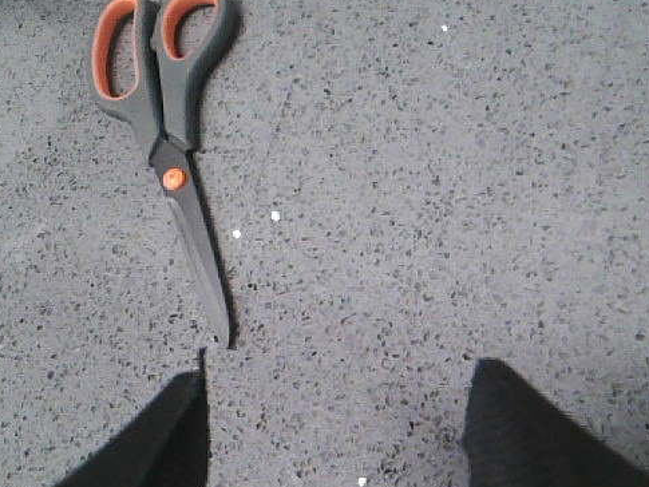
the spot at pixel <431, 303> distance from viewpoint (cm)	23.8
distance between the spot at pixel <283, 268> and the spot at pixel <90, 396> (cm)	9.1
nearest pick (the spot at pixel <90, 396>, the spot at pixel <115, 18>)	spot at pixel <90, 396>
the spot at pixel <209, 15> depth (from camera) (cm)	33.3
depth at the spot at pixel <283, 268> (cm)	26.2
